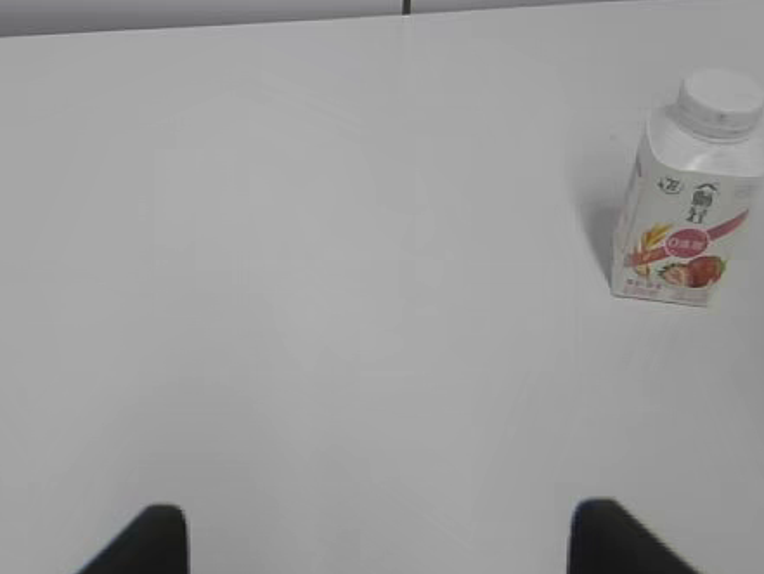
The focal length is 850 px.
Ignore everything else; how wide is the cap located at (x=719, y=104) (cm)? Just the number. 3.4
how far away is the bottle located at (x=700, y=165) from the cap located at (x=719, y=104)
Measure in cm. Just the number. 2.7
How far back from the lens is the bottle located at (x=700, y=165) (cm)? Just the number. 37.2
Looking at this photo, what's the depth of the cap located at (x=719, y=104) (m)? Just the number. 0.370
